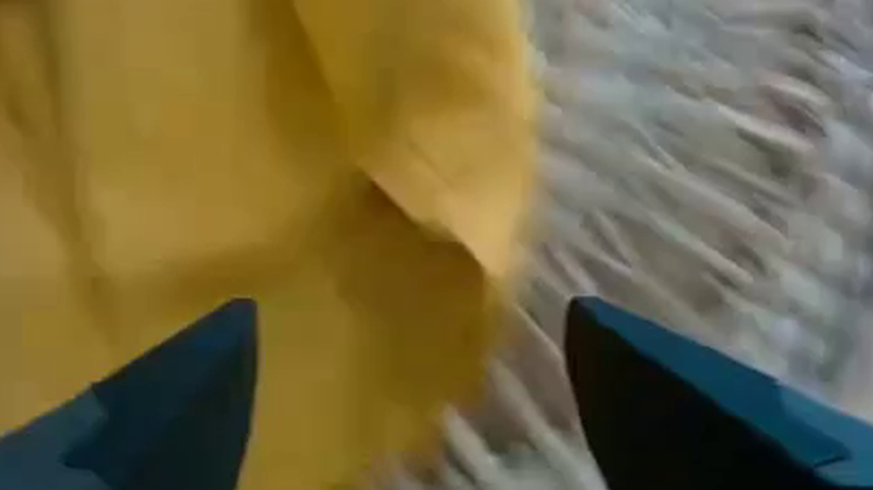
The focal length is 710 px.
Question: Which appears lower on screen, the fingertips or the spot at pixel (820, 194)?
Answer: the fingertips

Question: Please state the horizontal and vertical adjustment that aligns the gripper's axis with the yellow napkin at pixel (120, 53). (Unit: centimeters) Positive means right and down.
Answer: -8.0, -2.9

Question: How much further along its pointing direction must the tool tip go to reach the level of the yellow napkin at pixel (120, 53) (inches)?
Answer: 4.2

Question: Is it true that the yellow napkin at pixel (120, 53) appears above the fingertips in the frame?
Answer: yes

